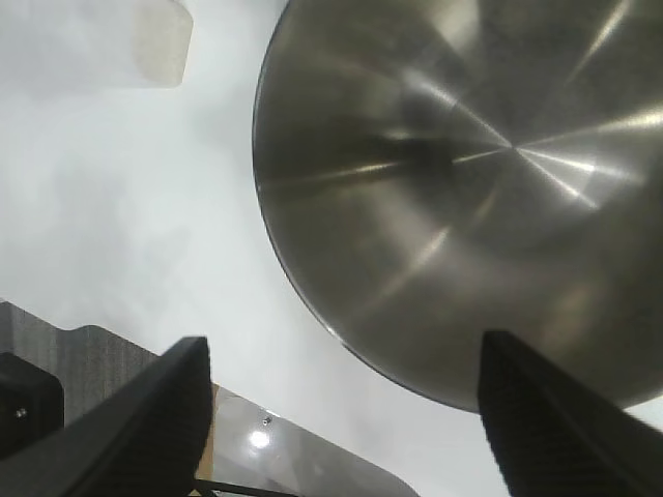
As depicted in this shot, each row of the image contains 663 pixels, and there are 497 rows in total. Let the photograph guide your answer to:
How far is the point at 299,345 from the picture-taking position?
0.340 metres

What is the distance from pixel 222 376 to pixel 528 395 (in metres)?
0.300

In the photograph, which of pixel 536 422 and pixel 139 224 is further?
pixel 139 224

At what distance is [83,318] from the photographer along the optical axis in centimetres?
41.1

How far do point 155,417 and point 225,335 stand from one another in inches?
10.87

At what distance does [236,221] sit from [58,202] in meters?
0.154

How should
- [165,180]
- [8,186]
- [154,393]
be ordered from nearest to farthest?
1. [154,393]
2. [165,180]
3. [8,186]

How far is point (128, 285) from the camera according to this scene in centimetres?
38.6

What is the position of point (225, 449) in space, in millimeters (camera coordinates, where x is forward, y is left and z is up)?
(379, 78, -151)

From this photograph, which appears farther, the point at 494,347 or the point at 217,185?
the point at 217,185

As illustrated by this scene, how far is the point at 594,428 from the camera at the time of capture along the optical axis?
7.9cm

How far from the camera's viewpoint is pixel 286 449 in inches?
14.09

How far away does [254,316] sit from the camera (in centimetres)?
34.9

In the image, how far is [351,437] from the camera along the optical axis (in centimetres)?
33.5

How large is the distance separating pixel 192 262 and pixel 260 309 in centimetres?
5.9

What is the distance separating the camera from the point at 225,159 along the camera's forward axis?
334 millimetres

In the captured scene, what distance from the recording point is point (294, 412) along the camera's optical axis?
0.349 m

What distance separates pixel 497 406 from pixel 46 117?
15.25 inches

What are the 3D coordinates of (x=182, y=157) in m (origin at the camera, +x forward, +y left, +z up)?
(0.347, 0.099, 0.052)

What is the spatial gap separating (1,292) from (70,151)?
0.495 feet

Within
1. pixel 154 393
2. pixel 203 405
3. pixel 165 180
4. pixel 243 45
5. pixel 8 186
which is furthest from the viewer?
pixel 8 186

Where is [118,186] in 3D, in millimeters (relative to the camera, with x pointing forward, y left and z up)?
(372, 151, 35)

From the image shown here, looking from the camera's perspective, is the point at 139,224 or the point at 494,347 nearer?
the point at 494,347
